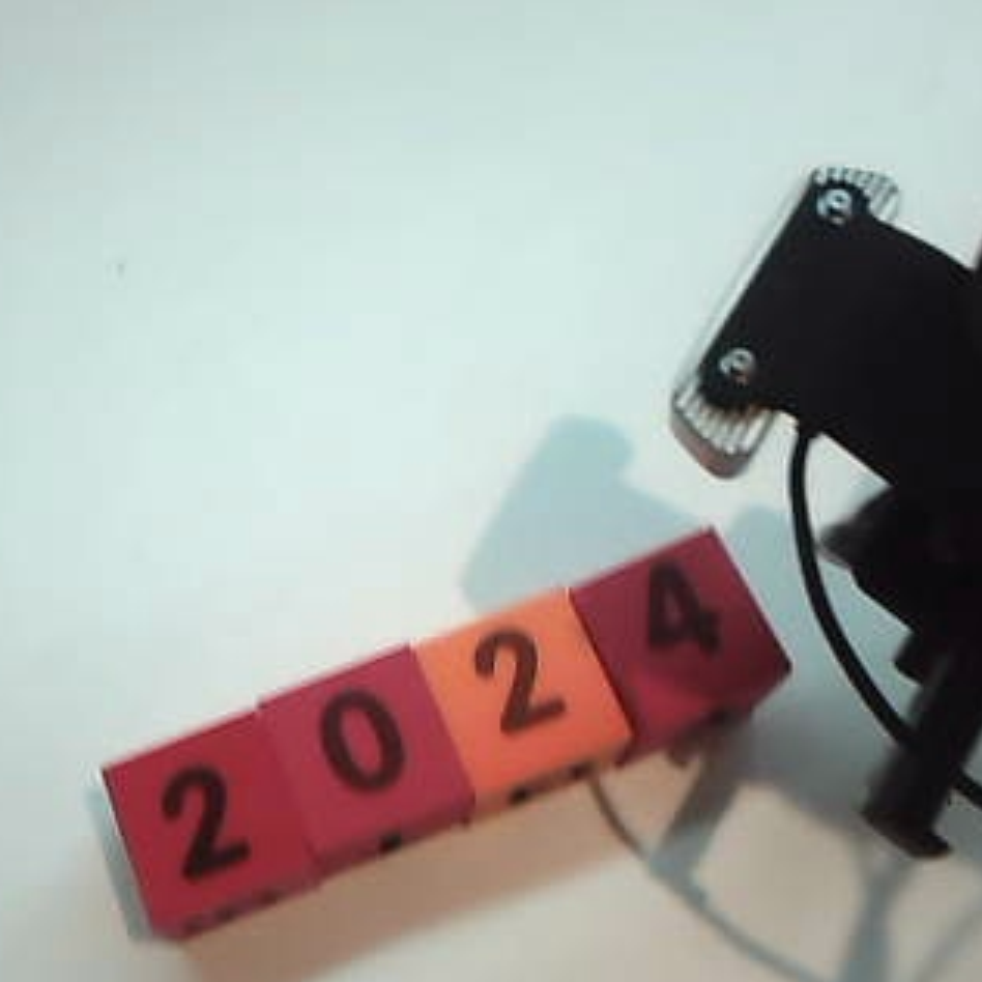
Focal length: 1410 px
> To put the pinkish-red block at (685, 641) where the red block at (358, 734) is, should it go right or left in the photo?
left
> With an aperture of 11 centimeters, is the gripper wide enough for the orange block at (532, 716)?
yes
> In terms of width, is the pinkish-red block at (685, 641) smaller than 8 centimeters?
yes
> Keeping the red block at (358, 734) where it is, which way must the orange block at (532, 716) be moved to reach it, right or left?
left
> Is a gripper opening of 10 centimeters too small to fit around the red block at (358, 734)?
no
